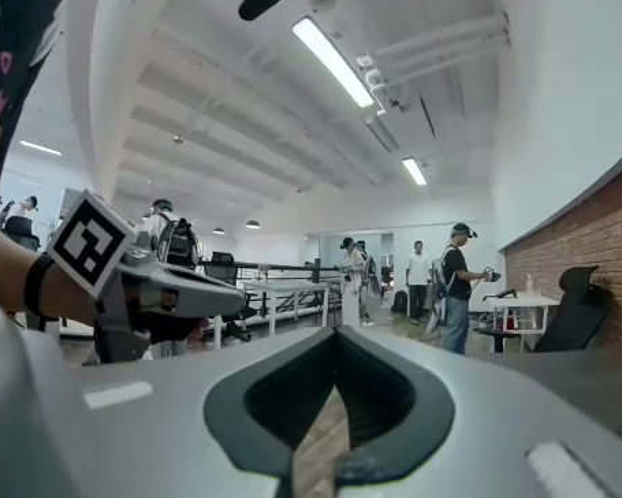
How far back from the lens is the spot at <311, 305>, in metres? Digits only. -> 4.117
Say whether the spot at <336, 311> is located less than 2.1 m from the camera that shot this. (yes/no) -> no
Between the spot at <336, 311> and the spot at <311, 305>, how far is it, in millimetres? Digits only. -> 541
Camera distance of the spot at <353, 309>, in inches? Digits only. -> 127.8
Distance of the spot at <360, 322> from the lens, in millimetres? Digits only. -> 3242
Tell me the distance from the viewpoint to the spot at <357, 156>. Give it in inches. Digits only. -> 153.1
